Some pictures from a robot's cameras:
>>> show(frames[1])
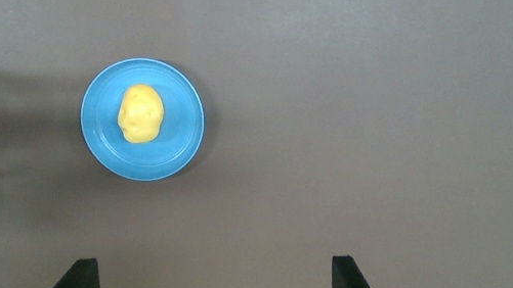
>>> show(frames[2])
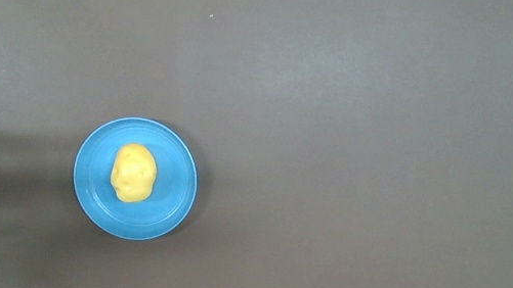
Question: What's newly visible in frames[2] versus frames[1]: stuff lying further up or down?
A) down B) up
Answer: B) up

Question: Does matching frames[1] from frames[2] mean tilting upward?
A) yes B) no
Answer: B) no

